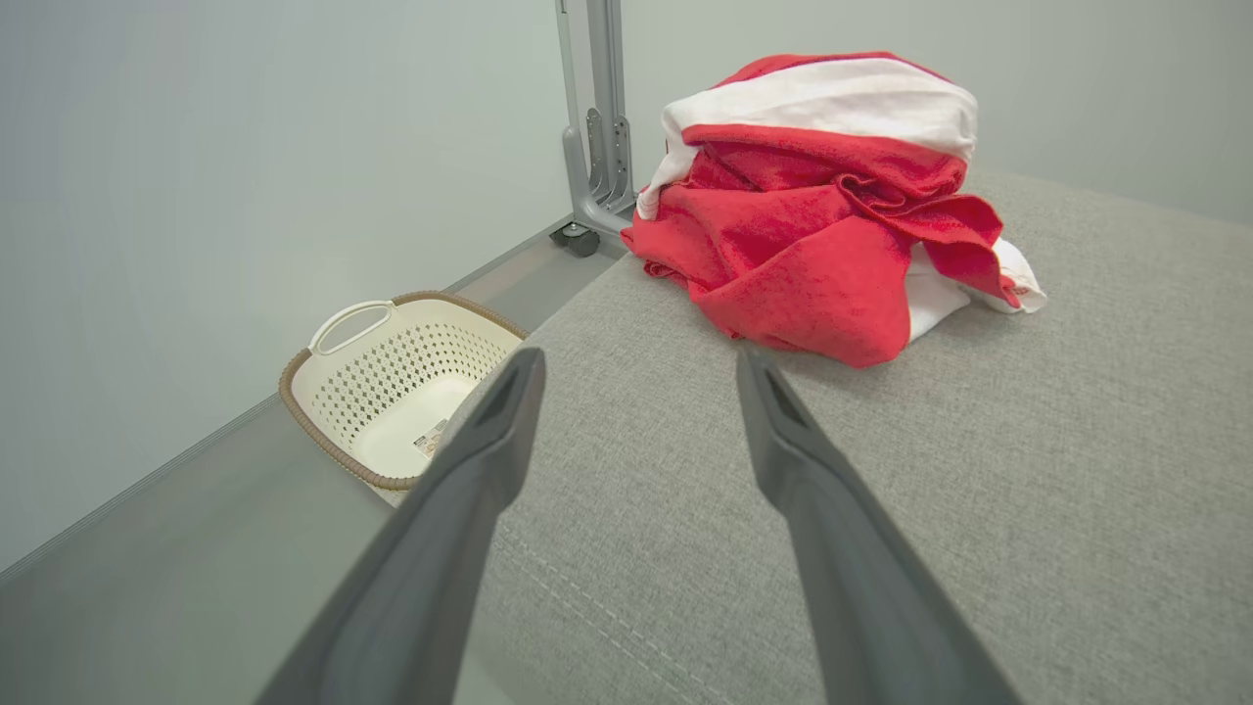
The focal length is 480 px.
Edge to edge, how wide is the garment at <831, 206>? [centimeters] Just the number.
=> 17.5
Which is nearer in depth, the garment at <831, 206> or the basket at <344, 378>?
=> garment
